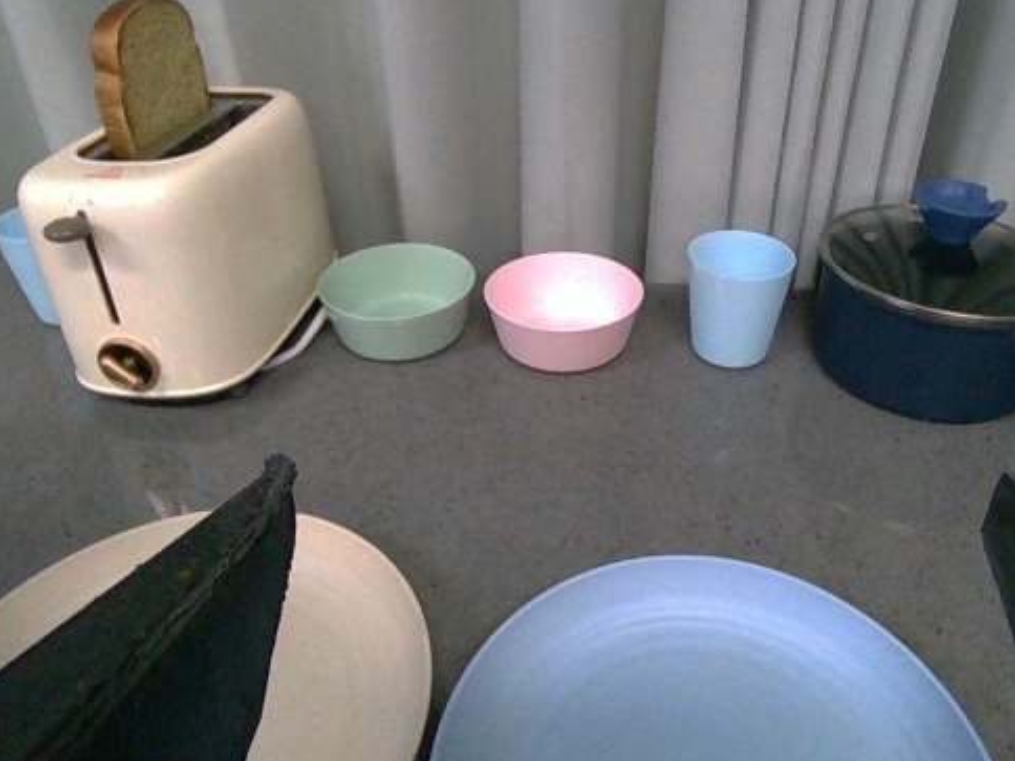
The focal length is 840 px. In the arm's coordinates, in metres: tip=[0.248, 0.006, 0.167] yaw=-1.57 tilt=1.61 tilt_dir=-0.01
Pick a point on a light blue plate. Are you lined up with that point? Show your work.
Light blue plate: pixel (670, 678)
Going straight down, the gripper lands: below the picture
Error right in the picture ≈ 0.034 m
Error up in the picture ≈ 0.186 m
Picture right, in the arm's axes = (cos(yaw), sin(yaw)) = (cos(-1.57), sin(-1.57)) = (0.001, -1.000)
Picture up, in the arm's axes = (-sin(yaw), cos(yaw)) = (1.000, 0.001)
Move = error right × picture right + error up × picture up = 0.034 × (0.001, -1.000) + 0.186 × (1.000, 0.001) = (0.186, -0.034) m
Goal = tip + move = (0.248, 0.006) + (0.186, -0.034) = (0.434, -0.028) m
Length of the move = √(0.186² + (-0.034)²) = 0.189 m
Lined up (within 0.02 m)? 0.189 ≥ 0.02, so no
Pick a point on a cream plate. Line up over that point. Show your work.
Cream plate: pixel (347, 692)
Going straight down, the gripper lands: below the picture
Error right in the picture ≈ -0.113 m
Error up in the picture ≈ 0.174 m
Picture right, in the arm's axes = (cos(yaw), sin(yaw)) = (cos(-1.57), sin(-1.57)) = (0.001, -1.000)
Picture up, in the arm's axes = (-sin(yaw), cos(yaw)) = (1.000, 0.001)
Move = error right × picture right + error up × picture up = -0.113 × (0.001, -1.000) + 0.174 × (1.000, 0.001) = (0.174, 0.113) m
Goal = tip + move = (0.248, 0.006) + (0.174, 0.113) = (0.422, 0.119) m
Length of the move = √(0.174² + 0.113²) = 0.207 m
Lined up already (within 0.02 m)? 0.207 ≥ 0.02, so no
